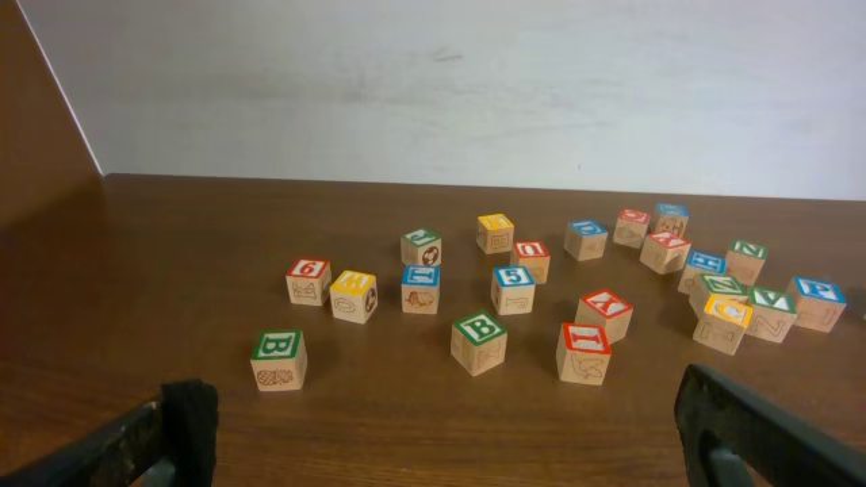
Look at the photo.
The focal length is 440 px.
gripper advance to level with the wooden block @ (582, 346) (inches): 6.8
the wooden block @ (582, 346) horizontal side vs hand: right
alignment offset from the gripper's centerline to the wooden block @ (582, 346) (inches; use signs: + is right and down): [4.1, 5.0]
